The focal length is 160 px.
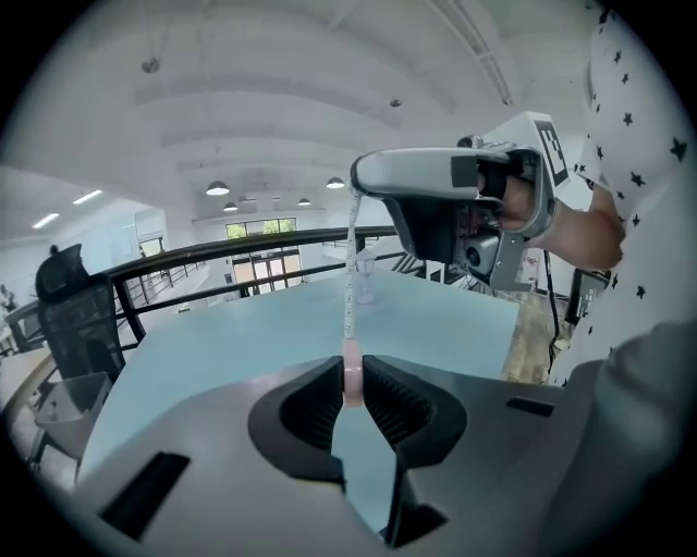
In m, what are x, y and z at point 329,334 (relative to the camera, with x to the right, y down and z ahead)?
(-0.054, 0.155, 0.426)

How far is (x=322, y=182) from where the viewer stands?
5684mm

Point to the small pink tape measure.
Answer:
[354,374]

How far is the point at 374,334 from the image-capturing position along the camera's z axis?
41.3 cm

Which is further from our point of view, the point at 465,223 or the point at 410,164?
the point at 465,223

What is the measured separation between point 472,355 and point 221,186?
4324 mm

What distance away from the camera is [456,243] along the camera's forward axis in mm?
135

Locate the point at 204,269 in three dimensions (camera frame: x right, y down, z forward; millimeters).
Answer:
(-5842, -306, 5351)

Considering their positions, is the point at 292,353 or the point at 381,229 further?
the point at 381,229

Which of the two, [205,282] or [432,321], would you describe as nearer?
[432,321]

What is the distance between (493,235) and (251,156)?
5.53 metres

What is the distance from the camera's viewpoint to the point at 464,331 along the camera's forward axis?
0.38 m

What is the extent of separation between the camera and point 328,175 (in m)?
5.42

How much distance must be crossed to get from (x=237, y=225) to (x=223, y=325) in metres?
6.77

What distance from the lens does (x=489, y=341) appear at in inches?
12.89

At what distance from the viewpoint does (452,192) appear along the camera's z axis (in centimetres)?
8.3

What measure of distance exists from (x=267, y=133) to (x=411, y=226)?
15.477 ft

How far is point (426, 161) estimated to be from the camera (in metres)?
0.08
